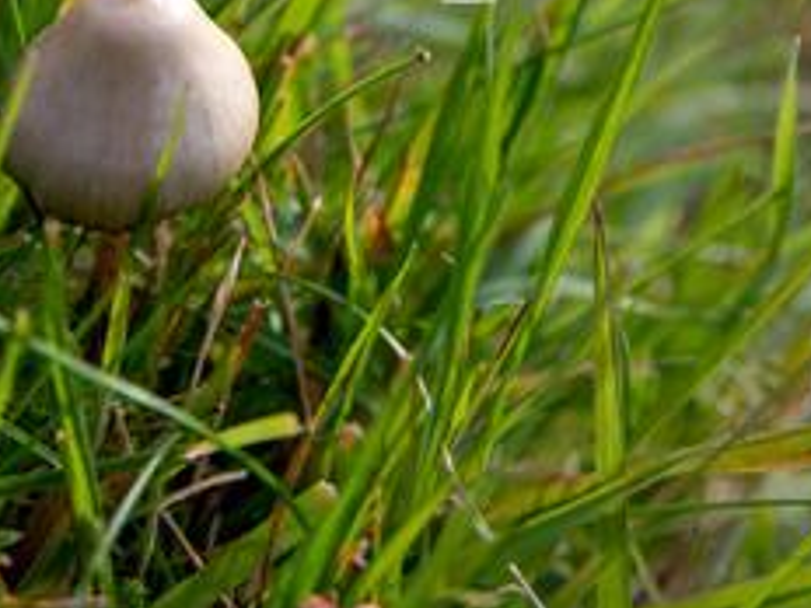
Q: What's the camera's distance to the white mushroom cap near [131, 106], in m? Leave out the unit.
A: 0.364
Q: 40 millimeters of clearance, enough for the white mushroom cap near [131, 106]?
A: Yes
